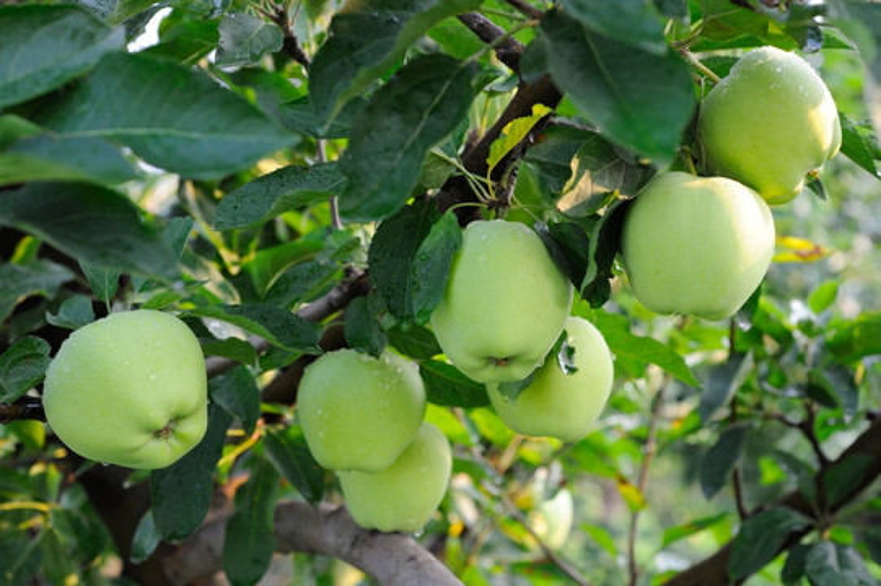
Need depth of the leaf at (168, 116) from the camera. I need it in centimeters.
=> Roughly 51 centimeters
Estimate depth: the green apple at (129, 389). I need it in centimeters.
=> Roughly 61 centimeters
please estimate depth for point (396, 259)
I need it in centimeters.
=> Roughly 65 centimeters
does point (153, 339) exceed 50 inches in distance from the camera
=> No
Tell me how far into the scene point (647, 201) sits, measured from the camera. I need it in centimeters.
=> Roughly 60 centimeters
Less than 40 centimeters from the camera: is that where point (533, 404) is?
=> No
